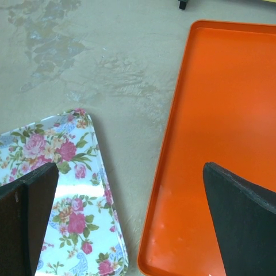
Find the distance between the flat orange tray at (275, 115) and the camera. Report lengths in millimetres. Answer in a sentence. The estimated depth of the flat orange tray at (275, 115) from the camera is 297 millimetres.
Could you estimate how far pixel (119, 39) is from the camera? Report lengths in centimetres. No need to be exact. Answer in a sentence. Pixel (119, 39) has a depth from the camera of 36 centimetres.
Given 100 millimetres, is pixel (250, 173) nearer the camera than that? No.
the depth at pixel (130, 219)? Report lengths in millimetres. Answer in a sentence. Measured from the camera, pixel (130, 219) is 289 millimetres away.
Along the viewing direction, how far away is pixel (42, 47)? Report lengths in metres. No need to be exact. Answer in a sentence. Pixel (42, 47) sits 0.38 metres from the camera.
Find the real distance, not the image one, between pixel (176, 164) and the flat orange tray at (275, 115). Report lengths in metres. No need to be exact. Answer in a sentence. The flat orange tray at (275, 115) lies at a distance from pixel (176, 164) of about 0.13 metres.
